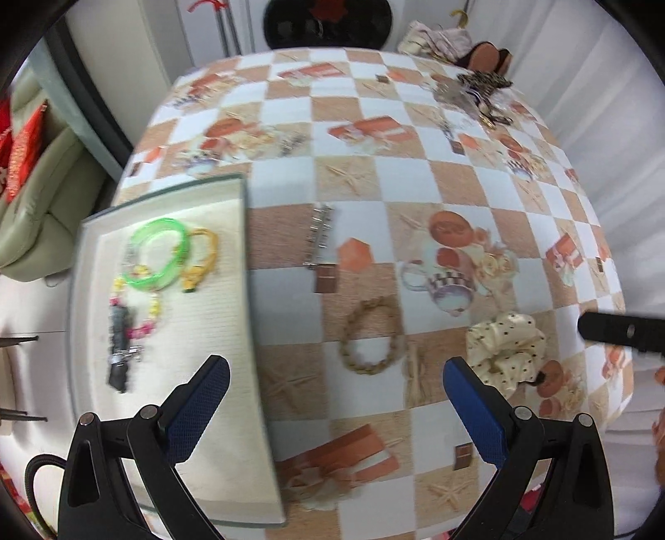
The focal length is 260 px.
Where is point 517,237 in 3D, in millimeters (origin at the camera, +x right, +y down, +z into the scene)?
(214, -54, 242)

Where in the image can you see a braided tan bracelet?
[370, 337]

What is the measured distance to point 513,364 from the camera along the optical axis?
169 mm

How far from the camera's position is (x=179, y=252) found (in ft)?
0.621

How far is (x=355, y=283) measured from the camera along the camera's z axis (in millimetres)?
214

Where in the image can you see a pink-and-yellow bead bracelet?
(144, 328)

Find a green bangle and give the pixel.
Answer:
(160, 254)

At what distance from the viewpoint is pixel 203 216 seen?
0.730 ft

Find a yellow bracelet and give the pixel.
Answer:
(202, 262)

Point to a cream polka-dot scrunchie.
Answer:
[505,349]

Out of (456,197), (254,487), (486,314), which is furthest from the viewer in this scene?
(456,197)

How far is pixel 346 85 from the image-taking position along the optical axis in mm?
301

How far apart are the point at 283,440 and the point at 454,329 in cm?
17.2

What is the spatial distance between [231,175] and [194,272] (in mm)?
92

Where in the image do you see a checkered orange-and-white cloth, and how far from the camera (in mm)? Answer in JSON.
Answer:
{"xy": [416, 175], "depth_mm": 255}

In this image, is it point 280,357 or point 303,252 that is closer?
point 280,357

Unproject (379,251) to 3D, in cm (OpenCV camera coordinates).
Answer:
(3.9, -2.9, 22.5)

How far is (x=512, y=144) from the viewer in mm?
298

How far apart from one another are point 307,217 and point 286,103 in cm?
19.5

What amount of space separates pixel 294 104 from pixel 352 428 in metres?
0.377

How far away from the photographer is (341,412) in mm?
183

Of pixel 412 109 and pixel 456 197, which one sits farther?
pixel 412 109

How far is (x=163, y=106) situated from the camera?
0.281 metres
